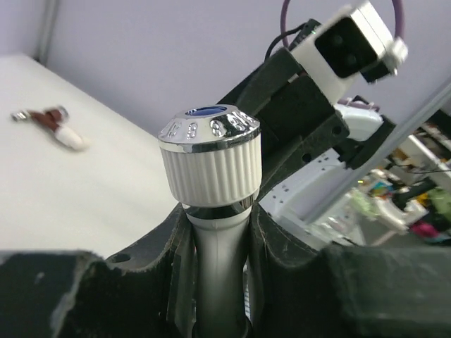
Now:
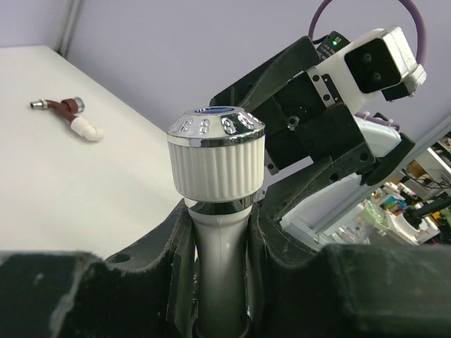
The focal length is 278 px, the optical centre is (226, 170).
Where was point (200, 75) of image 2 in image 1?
[183, 76]
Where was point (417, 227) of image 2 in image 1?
[404, 210]
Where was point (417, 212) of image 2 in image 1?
[403, 196]
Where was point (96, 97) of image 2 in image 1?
[80, 104]
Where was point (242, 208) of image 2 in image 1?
moved
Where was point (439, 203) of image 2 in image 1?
[423, 186]
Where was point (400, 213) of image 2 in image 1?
[387, 198]
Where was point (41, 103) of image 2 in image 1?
[23, 114]
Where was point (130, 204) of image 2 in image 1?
[122, 211]
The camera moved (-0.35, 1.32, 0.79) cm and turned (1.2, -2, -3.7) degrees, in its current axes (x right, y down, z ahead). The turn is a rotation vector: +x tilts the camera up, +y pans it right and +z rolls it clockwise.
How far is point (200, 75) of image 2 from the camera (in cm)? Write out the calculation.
In image 1: (183, 76)
Lens distortion: small
Without the rotation = (183, 76) rotated by (-1.2, 2, 3.7) degrees = (199, 81)
Disparity in y = 81 - 75 = 6 px, too small to triangulate
Depth by eye ~ 80.6 cm
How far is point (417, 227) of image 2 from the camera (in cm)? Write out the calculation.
In image 1: (404, 210)
Lens distortion: small
Without the rotation = (404, 210) rotated by (-1.2, 2, 3.7) degrees = (415, 229)
Disparity in x = 415 - 417 = -2 px, too small to triangulate
Depth by eye ~ 129.6 cm
